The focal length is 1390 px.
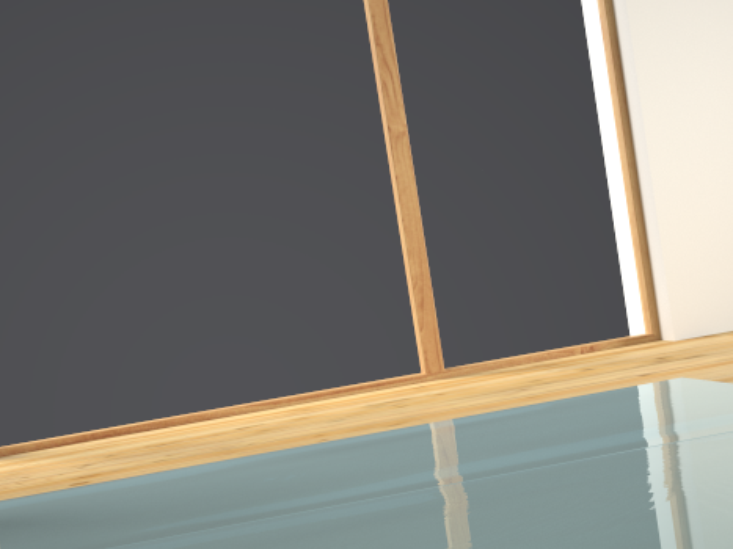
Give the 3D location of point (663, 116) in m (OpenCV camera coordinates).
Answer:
(1.19, -0.63, 5.80)

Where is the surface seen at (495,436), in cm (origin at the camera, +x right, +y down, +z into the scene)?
(36, 45, 390)

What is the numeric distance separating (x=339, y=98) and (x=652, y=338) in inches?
64.5

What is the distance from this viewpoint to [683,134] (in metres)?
5.81

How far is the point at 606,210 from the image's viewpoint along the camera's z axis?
19.3ft

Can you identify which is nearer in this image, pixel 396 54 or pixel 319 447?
pixel 319 447

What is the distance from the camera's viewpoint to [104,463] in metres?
4.60

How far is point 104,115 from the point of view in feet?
17.8

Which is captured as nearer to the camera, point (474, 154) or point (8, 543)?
point (8, 543)

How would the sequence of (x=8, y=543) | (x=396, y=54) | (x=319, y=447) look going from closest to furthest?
1. (x=8, y=543)
2. (x=319, y=447)
3. (x=396, y=54)

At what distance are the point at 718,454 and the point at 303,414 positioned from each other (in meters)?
2.25

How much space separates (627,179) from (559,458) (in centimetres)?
273

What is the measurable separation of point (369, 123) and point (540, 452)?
7.98 feet

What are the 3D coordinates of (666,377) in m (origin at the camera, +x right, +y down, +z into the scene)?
(0.98, 0.34, 4.66)

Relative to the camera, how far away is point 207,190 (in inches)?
217

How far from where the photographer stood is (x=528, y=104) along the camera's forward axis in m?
5.82

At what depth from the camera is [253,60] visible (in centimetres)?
557

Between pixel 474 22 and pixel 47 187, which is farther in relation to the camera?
pixel 474 22

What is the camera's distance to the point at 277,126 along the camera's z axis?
558cm

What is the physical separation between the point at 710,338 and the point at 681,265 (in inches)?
12.6

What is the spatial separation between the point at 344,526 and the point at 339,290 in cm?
273

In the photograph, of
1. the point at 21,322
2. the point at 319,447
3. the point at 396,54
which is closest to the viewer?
the point at 319,447

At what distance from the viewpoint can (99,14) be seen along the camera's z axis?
543 cm
